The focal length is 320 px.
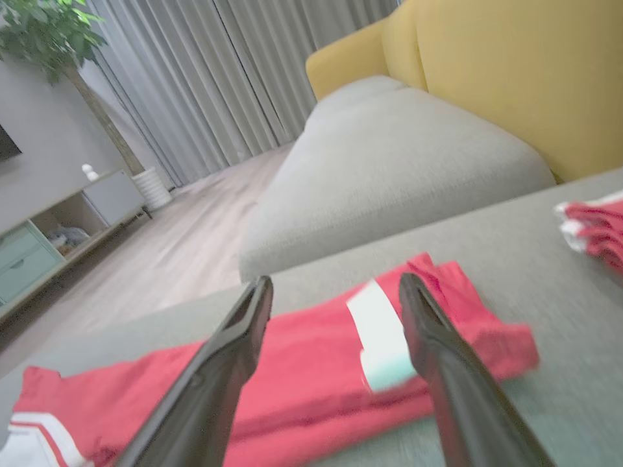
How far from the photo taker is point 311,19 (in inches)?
121.95

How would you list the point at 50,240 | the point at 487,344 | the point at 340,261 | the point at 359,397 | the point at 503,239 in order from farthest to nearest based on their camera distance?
the point at 50,240
the point at 340,261
the point at 503,239
the point at 359,397
the point at 487,344

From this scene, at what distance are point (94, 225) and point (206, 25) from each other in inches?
84.04

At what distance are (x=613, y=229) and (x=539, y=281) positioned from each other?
0.053 m

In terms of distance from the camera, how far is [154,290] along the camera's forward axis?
4.887ft

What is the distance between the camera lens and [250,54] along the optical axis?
10.752ft

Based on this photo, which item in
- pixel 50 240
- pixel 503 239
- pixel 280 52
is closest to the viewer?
pixel 503 239

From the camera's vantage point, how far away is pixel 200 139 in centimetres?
368.8

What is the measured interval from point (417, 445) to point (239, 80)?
371.9cm

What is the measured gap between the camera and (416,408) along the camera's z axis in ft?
0.486

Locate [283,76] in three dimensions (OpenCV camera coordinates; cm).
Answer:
(-27.0, -156.5, 333.4)

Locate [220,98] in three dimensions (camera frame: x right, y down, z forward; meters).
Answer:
(-0.932, -1.395, 3.480)

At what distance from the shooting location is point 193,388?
2.63 inches

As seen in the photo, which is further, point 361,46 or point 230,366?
point 361,46

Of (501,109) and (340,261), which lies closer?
(340,261)

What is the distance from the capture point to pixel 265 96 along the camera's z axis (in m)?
3.431

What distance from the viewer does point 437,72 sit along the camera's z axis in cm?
110.1

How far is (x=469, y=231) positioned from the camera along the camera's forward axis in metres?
0.289

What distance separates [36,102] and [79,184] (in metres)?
0.678

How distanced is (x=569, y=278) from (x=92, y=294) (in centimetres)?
218.1

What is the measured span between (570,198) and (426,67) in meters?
1.170

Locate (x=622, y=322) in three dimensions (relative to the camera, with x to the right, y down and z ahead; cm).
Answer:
(16.3, 4.6, 15.1)

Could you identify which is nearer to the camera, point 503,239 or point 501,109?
point 503,239
